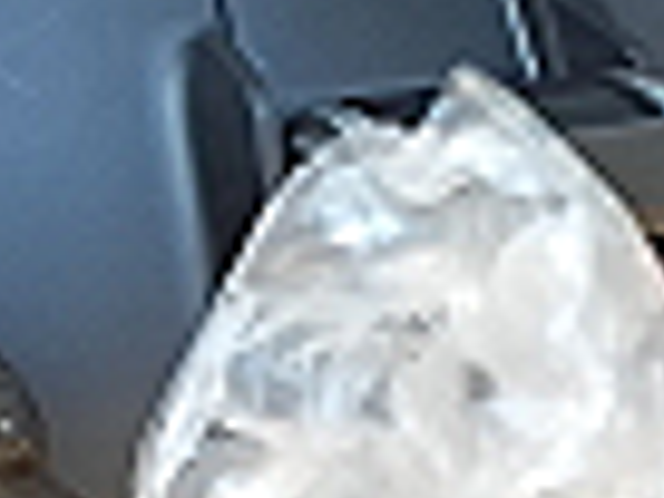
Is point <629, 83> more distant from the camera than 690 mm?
No
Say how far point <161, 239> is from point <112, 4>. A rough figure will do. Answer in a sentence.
They're about 116 mm apart.
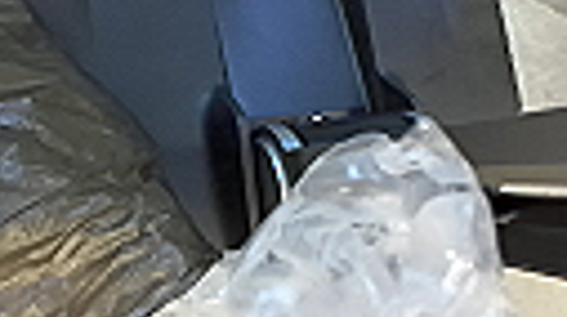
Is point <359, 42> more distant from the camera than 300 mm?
Yes
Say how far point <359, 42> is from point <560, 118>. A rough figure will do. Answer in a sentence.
They're about 321 mm apart.
